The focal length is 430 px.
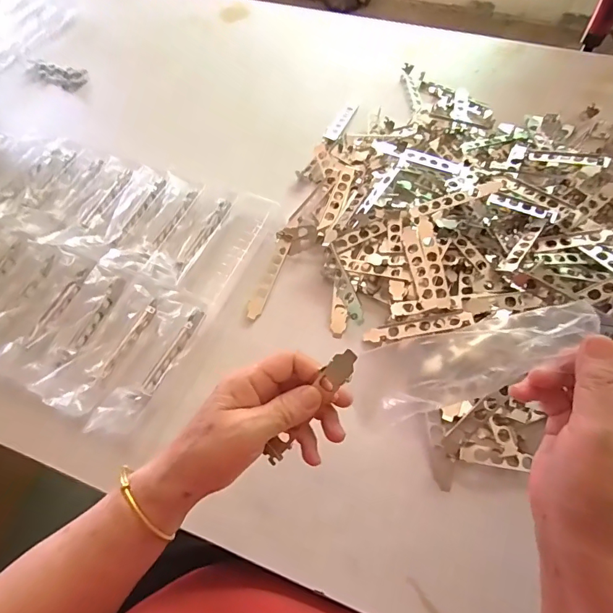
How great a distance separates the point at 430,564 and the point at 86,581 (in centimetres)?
28.6

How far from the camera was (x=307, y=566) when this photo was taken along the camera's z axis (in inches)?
15.47

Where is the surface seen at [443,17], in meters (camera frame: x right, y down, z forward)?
(0.680, -1.428, 2.139)

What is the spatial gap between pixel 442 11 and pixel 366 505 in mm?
2445

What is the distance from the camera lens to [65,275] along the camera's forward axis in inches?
20.52

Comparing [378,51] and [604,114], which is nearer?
[604,114]

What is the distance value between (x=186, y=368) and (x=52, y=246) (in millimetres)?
228

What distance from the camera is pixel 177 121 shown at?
743mm

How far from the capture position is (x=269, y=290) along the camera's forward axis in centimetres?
53.7

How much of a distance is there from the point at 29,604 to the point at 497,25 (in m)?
2.597

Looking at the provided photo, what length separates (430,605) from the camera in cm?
37.9

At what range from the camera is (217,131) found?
759 millimetres

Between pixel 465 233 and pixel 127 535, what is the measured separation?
45.9 cm

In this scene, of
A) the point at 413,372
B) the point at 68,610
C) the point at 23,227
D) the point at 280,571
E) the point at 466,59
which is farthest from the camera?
the point at 466,59

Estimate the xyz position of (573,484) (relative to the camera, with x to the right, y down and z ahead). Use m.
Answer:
(0.165, 0.110, 0.267)

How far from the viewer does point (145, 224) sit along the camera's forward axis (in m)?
0.559

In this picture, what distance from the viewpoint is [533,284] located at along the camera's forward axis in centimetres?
47.7

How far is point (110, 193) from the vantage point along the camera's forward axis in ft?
1.983

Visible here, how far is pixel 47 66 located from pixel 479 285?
32.74 inches

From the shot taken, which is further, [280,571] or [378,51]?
[378,51]

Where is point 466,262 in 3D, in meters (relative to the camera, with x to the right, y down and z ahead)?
(0.187, -0.051, 0.506)

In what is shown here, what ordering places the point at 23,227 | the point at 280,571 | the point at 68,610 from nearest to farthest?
the point at 68,610 < the point at 280,571 < the point at 23,227

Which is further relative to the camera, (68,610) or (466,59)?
(466,59)
